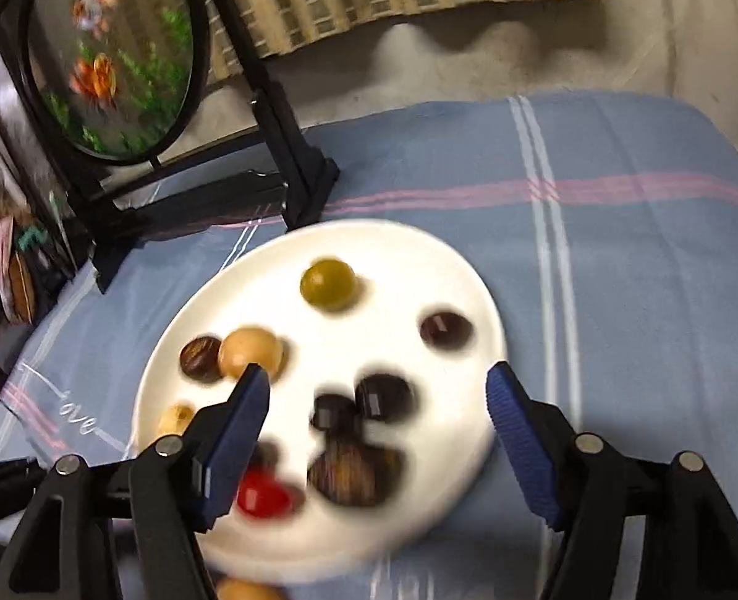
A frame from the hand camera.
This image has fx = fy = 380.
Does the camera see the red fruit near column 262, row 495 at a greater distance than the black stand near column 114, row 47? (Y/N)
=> N
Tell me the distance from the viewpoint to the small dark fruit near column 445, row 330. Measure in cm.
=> 21.3
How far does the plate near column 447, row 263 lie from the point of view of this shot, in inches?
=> 9.4
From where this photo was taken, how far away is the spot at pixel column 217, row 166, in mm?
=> 543
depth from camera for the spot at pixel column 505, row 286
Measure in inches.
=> 9.2
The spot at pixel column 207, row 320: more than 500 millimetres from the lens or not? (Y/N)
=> N
